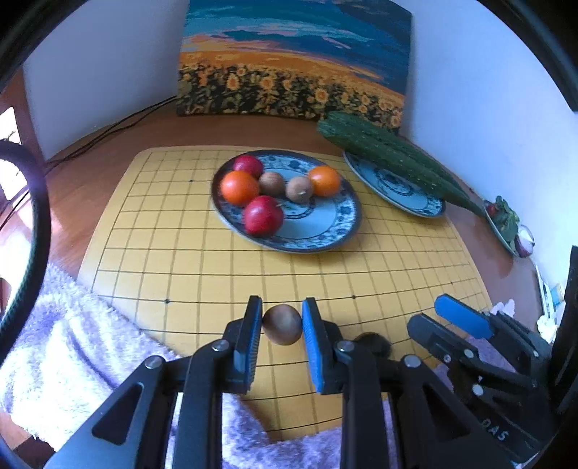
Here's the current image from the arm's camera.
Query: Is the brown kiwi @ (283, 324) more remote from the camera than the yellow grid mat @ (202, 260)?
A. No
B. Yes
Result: A
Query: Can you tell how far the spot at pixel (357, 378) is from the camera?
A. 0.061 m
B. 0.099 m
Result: A
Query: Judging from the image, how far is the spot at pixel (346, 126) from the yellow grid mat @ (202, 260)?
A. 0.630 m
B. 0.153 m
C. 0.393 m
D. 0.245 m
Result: D
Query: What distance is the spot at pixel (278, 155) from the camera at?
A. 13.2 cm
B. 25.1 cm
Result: B
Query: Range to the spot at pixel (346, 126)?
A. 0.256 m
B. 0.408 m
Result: A
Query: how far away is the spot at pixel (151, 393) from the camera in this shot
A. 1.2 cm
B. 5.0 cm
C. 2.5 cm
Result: B
